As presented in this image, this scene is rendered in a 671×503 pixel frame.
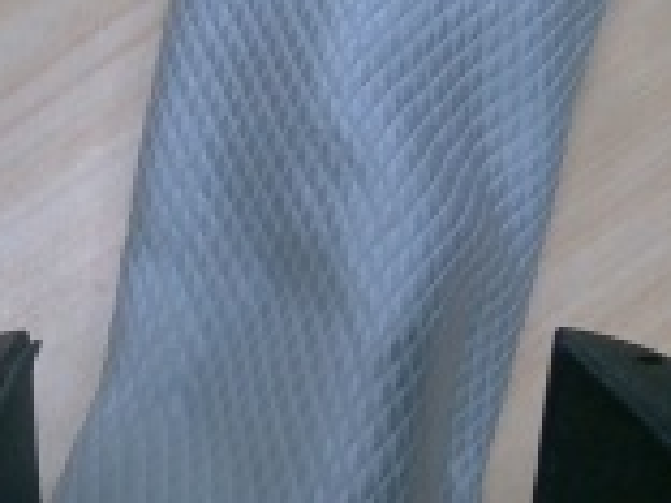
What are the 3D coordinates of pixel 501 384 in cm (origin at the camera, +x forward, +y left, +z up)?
(14.6, -2.5, -2.1)

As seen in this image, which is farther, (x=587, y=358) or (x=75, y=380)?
(x=75, y=380)

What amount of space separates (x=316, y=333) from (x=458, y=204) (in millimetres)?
28

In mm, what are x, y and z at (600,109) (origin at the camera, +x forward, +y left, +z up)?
(170, -44, 24)

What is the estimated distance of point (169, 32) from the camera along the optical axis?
0.148 m

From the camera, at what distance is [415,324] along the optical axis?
4.77 inches

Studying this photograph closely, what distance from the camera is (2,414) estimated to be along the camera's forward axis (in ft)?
0.273

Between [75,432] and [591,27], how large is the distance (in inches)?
4.20

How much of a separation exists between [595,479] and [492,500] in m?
0.056

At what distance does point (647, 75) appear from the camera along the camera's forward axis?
0.572ft

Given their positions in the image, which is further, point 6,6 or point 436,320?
point 6,6

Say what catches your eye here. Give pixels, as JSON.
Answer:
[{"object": "grey mesh cloth", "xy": [350, 277]}]

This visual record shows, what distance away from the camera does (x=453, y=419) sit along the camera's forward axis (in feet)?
0.453

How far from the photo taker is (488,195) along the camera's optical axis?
0.145m

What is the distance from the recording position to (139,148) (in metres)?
0.145

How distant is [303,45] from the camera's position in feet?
0.453

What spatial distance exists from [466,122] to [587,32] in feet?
0.115

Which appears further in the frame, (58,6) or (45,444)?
(58,6)
